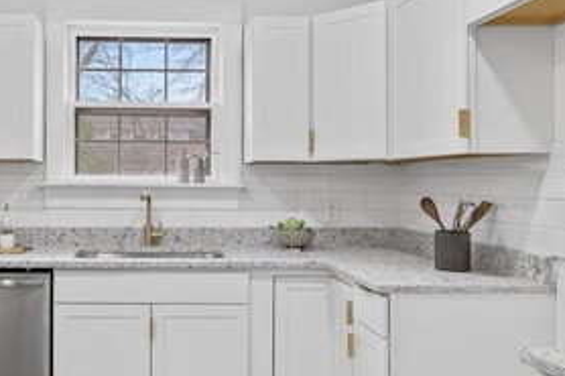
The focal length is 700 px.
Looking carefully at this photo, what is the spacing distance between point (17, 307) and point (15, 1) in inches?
69.6

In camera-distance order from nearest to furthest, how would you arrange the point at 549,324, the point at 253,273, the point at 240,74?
the point at 549,324 → the point at 253,273 → the point at 240,74

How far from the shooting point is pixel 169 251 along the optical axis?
379cm

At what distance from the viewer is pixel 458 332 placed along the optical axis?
2636mm

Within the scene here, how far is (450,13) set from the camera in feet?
9.40

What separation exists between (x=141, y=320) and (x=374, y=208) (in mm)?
1582

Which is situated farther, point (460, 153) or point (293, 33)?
point (293, 33)

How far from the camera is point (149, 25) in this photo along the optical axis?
3863mm

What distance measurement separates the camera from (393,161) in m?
3.85

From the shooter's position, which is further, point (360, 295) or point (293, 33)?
point (293, 33)

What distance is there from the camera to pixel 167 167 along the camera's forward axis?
401cm

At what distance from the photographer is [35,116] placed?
3.52 metres

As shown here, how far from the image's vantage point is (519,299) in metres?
2.68

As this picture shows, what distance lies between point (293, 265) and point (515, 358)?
1056 mm

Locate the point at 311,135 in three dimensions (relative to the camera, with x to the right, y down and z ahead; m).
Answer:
(0.14, -0.28, 3.81)

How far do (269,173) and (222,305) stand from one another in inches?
39.7

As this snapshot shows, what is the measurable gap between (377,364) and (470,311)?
0.40 metres

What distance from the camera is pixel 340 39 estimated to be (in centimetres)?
366

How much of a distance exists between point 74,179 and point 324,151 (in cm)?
139

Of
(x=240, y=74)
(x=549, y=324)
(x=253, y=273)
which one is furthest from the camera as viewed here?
(x=240, y=74)

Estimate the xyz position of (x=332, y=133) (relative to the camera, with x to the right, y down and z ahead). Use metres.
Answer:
(0.24, -0.29, 3.72)

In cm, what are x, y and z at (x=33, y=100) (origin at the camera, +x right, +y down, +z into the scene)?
(-130, -46, 348)
